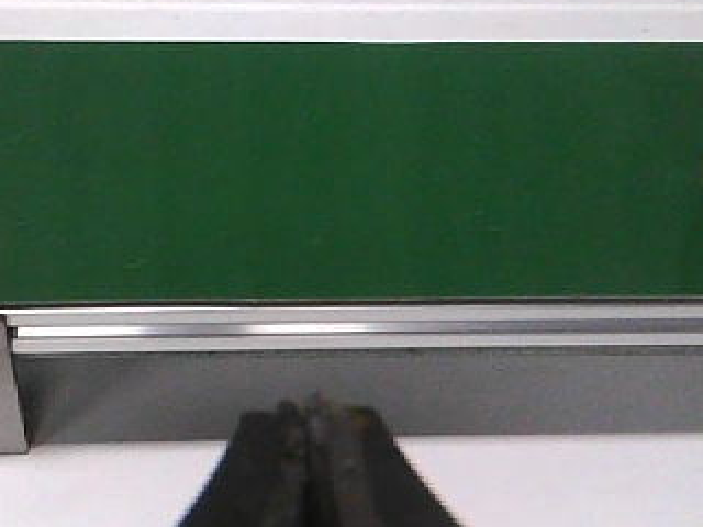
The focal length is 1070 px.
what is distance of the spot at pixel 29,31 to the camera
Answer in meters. roughly 0.559 m
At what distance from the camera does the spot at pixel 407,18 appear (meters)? roughly 0.598 m
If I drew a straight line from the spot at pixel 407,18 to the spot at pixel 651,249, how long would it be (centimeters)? roughly 27.2 cm
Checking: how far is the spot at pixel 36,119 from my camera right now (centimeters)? roughly 39.7 cm
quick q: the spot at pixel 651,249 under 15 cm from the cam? no
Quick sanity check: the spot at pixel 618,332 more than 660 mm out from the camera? no
